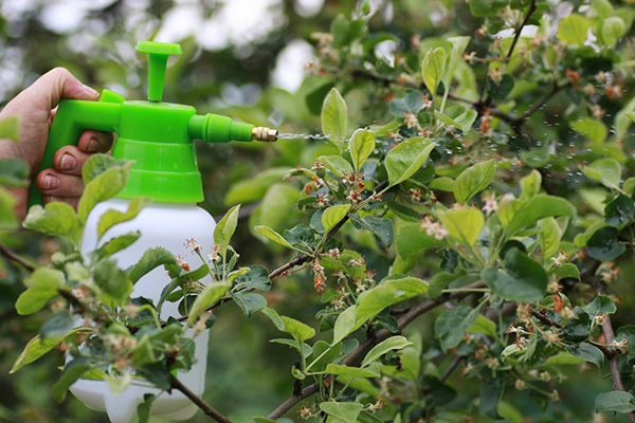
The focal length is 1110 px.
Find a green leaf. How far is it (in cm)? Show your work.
Location: (531, 210)
Edges: (499, 217), (570, 204)
Size in the image = √((570 - 499)² + (217 - 204)²) = 72 px
Physical size ≈ 5.2 cm
Distance from the camera = focal length × physical size / size in the image = 1110 × 5.2 / 72 = 80.2 cm
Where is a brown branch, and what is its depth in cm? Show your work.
Location: (377, 341)
Edges: (267, 417), (481, 281)
Size in the image = √((481 - 267)² + (417 - 281)²) = 254 px
Physical size ≈ 22.3 cm
Distance from the camera = focal length × physical size / size in the image = 1110 × 22.3 / 254 = 97.5 cm
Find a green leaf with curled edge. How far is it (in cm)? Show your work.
Location: (103, 186)
Edges: (77, 215), (127, 162)
Size in the image = √((127 - 77)² + (215 - 162)²) = 73 px
Physical size ≈ 5.2 cm
Distance from the camera = focal length × physical size / size in the image = 1110 × 5.2 / 73 = 79.1 cm
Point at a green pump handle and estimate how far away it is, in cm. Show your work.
Location: (147, 134)
Edges: (50, 130), (274, 139)
Size in the image = √((274 - 50)² + (139 - 130)²) = 224 px
Physical size ≈ 19.8 cm
Distance from the camera = focal length × physical size / size in the image = 1110 × 19.8 / 224 = 98.1 cm
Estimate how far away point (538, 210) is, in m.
0.791
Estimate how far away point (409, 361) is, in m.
1.047
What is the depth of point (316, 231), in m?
0.924
